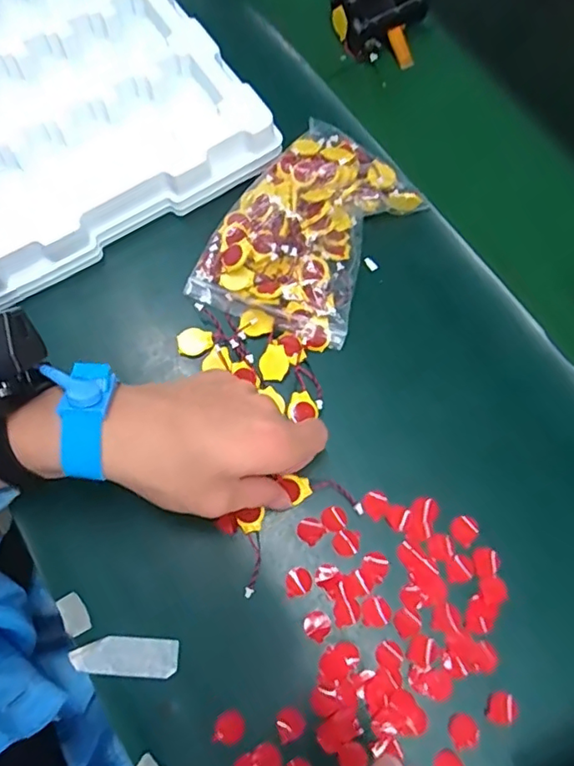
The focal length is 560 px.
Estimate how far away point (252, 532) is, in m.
0.34
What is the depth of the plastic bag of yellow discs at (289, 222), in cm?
39.1
